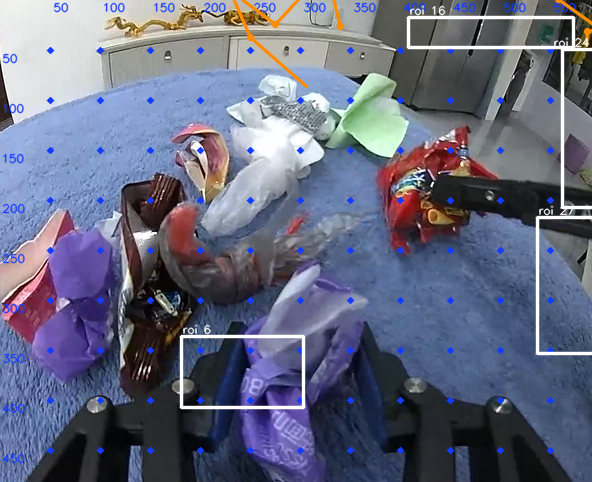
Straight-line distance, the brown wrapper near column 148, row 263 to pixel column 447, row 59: 2.170 m.
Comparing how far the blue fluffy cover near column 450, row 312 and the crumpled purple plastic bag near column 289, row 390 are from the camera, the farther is the blue fluffy cover.
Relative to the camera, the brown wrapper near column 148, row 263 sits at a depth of 0.114 m.
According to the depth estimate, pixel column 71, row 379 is 0.094 m from the camera.
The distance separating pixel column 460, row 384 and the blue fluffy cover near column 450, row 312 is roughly 0.045 m.
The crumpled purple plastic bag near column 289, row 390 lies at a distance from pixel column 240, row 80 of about 0.381 m.
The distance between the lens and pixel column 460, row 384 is 0.121 m.
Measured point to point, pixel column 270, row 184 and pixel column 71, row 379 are 0.151 m apart.
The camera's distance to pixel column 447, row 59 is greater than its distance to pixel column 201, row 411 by 1.479 m.
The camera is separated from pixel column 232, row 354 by 0.093 m.
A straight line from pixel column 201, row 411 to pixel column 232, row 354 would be 0.026 m long.
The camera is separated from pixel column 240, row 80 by 0.355 m.
